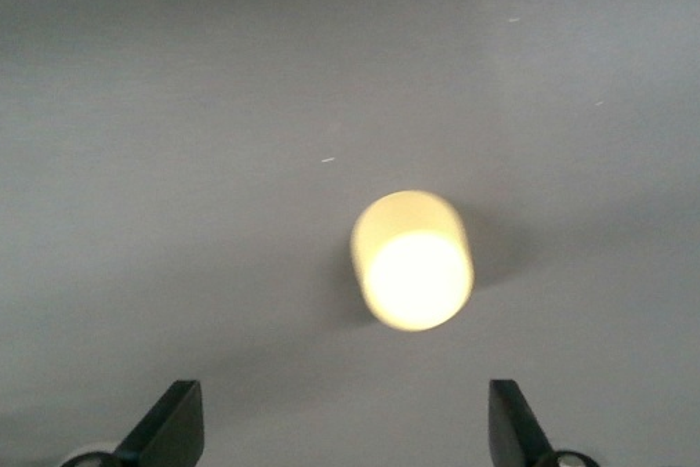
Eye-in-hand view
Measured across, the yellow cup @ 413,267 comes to 6.7 centimeters.
